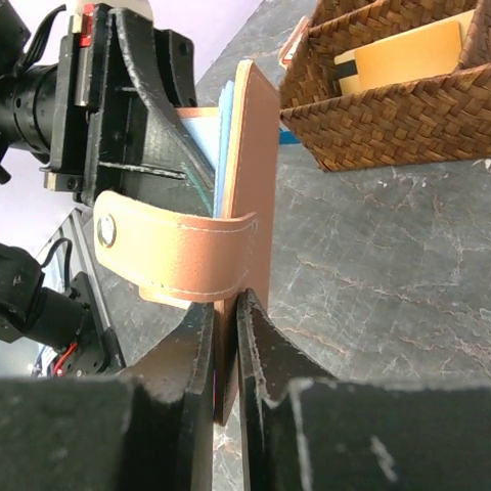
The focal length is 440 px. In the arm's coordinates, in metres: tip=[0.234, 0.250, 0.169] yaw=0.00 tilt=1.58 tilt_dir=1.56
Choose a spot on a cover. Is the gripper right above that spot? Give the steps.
Cover: pixel (255, 174)
Going straight down, the gripper lands at: (227, 296)
Error right in the picture ≈ 0.033 m
Error up in the picture ≈ 0.014 m
Picture right, in the arm's axes = (cos(yaw), sin(yaw)) = (cos(0.00), sin(0.00)) = (1.000, 0.000)
Picture up, in the arm's axes = (-sin(yaw), cos(yaw)) = (0.000, 1.000)
Move = error right * picture right + error up * picture up = 0.033 * (1.000, 0.000) + 0.014 * (0.000, 1.000) = (0.033, 0.014) m
Target = tip + move = (0.234, 0.250) + (0.033, 0.014) = (0.267, 0.264) m
Length of the move = sqrt(0.033^2 + 0.014^2) = 0.036 m
Lined up (within 0.02 m)? 0.036 >= 0.02, so no
